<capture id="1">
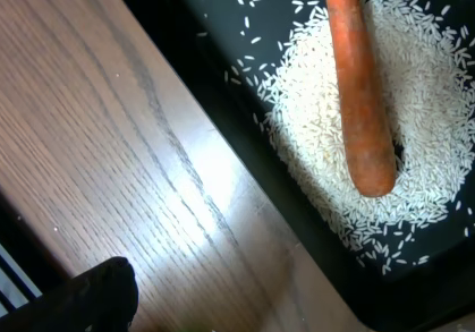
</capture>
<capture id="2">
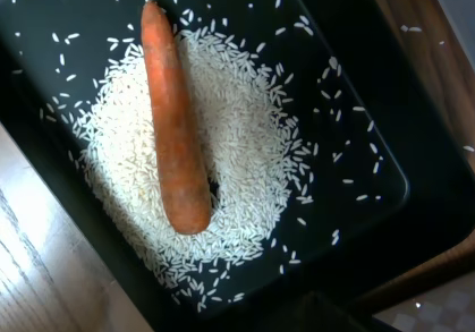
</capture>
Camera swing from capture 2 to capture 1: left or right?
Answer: Left
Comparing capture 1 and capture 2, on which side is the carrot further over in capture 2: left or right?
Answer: Left
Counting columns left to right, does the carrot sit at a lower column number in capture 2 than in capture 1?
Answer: Yes
